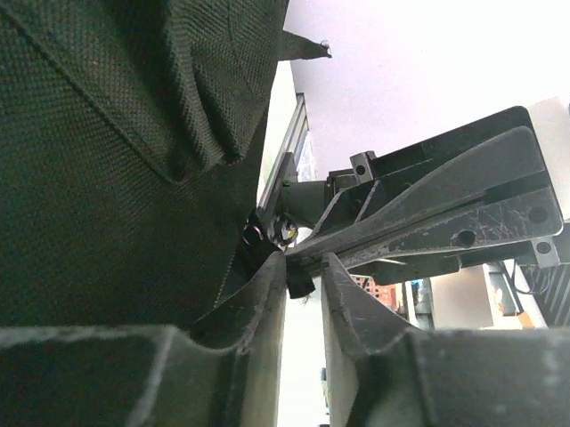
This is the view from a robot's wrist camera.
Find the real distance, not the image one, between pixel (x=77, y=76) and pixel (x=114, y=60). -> 0.007 m.
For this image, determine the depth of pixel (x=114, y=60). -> 0.077 m.
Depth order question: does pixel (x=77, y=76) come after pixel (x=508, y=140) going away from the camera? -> No.
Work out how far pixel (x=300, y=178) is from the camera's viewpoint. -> 0.674 m.
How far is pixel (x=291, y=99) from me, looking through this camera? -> 0.661 m.
